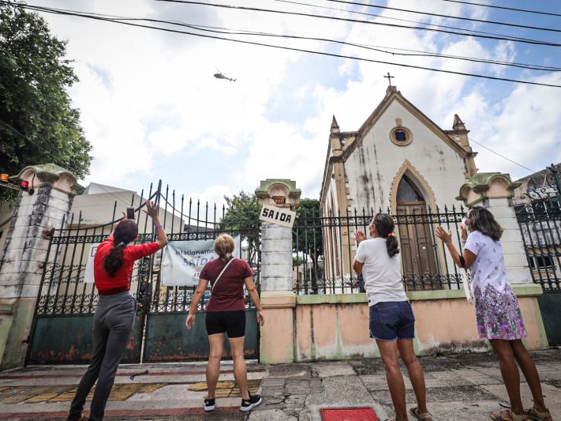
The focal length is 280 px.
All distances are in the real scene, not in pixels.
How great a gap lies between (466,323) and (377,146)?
8.47 meters

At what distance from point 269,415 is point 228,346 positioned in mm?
2942

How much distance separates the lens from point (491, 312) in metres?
2.58

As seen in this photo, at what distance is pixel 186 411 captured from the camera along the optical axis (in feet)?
10.3

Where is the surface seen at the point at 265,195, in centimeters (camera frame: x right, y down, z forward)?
(-30, -32, 612)

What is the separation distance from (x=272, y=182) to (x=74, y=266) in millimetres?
4905

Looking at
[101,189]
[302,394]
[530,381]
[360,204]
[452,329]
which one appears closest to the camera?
[530,381]

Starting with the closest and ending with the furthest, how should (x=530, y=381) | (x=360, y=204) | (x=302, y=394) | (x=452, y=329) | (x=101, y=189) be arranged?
(x=530, y=381) < (x=302, y=394) < (x=452, y=329) < (x=360, y=204) < (x=101, y=189)

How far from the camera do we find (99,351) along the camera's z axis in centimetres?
281

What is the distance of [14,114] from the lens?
32.6 ft

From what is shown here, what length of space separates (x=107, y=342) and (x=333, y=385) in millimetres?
2790

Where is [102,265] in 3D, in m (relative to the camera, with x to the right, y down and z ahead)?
(-1.75, 0.54, 2.88)

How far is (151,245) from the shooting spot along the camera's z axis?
10.2ft

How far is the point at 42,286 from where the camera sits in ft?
20.9

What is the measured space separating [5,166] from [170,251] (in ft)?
27.4

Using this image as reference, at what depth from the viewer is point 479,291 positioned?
272 centimetres

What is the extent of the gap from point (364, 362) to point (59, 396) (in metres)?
4.68

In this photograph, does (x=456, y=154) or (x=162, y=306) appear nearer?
(x=162, y=306)

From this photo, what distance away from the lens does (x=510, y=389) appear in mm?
2394

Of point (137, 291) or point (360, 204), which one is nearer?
point (137, 291)

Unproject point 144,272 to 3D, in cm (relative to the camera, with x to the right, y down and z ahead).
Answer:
(-294, 136, 633)

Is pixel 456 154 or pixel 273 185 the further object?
pixel 456 154

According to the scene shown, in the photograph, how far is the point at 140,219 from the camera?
15772 millimetres
